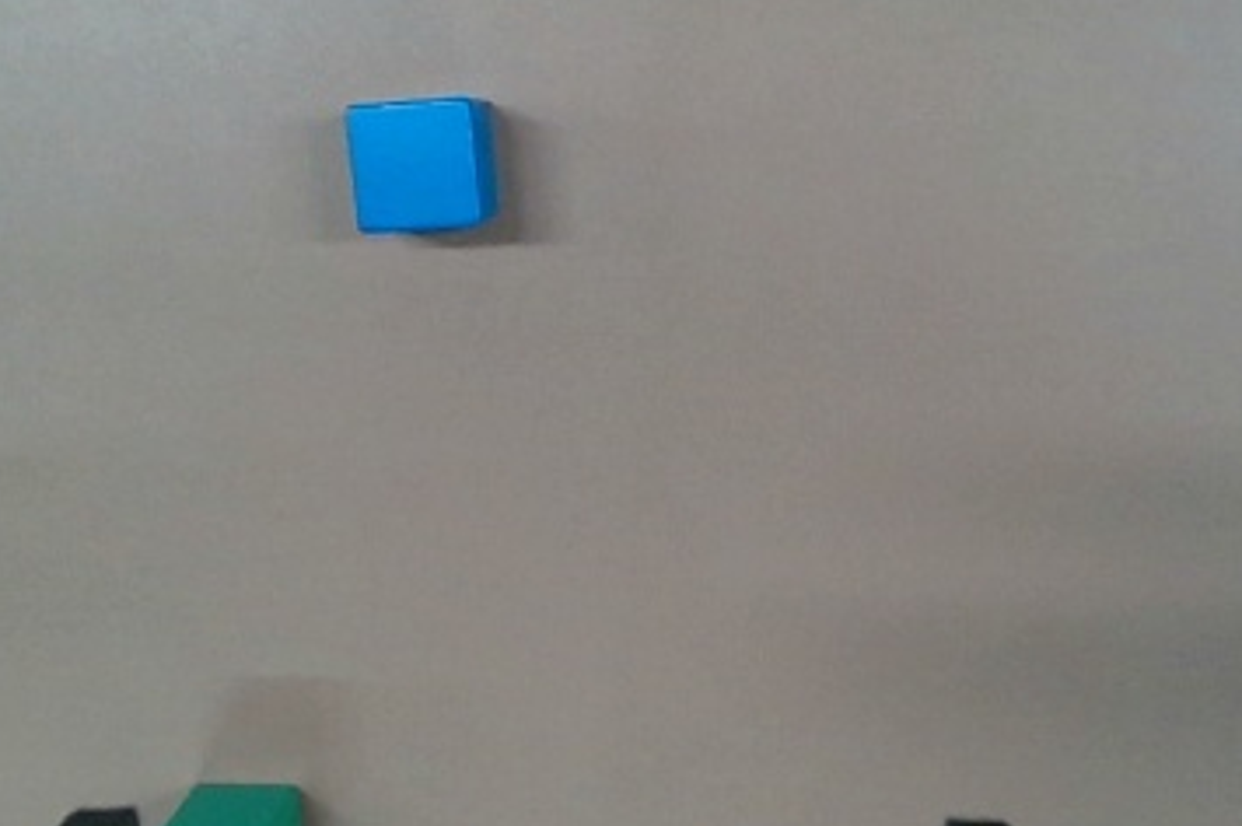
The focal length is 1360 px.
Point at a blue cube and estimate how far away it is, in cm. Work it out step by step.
Position in the image: (418, 169)
Opposite edges: (419, 98), (430, 237)
Apparent span = √((430 − 419)² + (237 − 98)²) = 139 px
Physical span ≈ 5.3 cm
Distance = focal length × physical span / apparent span = 1360 × 5.3 / 139 = 51.9 cm
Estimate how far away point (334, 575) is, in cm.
60.7
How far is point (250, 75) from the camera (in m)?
0.569
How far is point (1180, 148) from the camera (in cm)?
56.1
